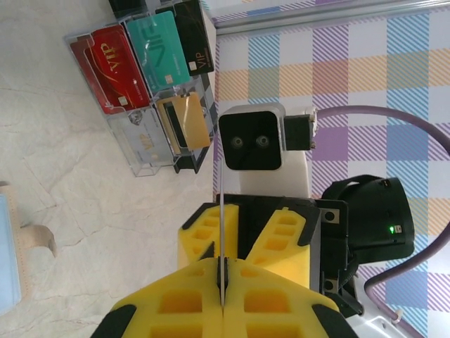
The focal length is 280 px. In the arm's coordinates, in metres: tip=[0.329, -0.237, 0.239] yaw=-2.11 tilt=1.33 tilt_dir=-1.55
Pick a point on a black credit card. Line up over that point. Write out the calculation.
Black credit card: at (190, 21)
Where the gripper would land: left of the picture
Error right in the picture ≈ 0.202 m
Error up in the picture ≈ 0.234 m
Picture right, in the arm's axes = (cos(yaw), sin(yaw)) = (cos(-2.11), sin(-2.11)) = (-0.513, -0.858)
Picture up, in the arm's axes = (-sin(yaw), cos(yaw)) = (0.858, -0.513)
Move = error right * picture right + error up * picture up = 0.202 * (-0.513, -0.858) + 0.234 * (0.858, -0.513) = (0.097, -0.293) m
Target = tip + move = (0.329, -0.237) + (0.097, -0.293) = (0.426, -0.530) m
Distance to move = sqrt(0.097^2 + (-0.293)^2) = 0.309 m
Lined up already (within 0.02 m)? 0.309 >= 0.02, so no
